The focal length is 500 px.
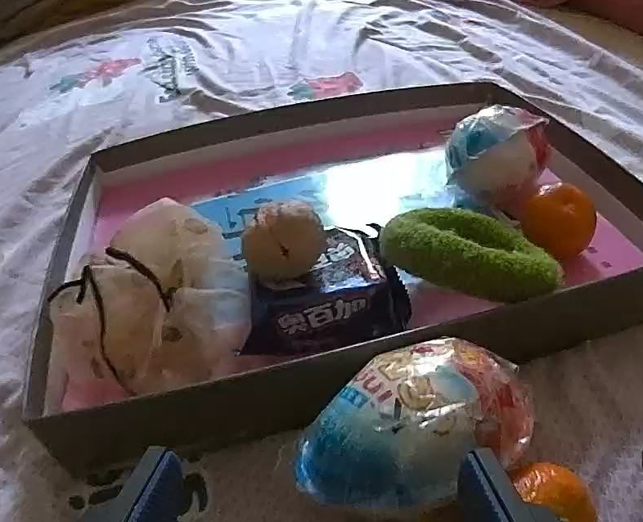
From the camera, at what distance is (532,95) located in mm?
412

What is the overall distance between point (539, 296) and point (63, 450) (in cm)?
18.1

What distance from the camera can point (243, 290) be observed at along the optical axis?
197mm

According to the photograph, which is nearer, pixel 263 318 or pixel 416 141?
pixel 263 318

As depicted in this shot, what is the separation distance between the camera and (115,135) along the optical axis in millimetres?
395

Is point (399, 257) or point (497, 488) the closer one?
point (497, 488)

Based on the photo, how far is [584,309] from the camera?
181mm

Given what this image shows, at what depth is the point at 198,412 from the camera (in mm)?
159

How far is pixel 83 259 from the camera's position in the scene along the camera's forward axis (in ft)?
0.735

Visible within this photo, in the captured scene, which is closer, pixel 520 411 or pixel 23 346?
pixel 520 411

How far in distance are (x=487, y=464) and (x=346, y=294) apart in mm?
93

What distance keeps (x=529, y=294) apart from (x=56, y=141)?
0.404 meters

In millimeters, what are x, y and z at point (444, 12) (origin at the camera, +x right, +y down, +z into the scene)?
(165, -344, 620)

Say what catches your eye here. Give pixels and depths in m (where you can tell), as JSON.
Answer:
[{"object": "shallow grey tray", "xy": [334, 385]}, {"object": "green fuzzy ring", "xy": [465, 254]}, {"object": "dark blue snack packet", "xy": [325, 303], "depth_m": 0.184}, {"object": "foil-wrapped toy egg", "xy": [415, 426], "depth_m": 0.121}, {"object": "drawstring pouch", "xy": [137, 303], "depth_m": 0.172}, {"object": "orange", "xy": [559, 496], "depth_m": 0.116}]

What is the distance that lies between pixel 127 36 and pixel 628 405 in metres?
0.750

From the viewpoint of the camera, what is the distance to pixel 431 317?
0.621ft

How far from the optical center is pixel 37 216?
0.306m

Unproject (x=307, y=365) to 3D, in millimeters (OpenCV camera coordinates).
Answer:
(-5, 33, 158)
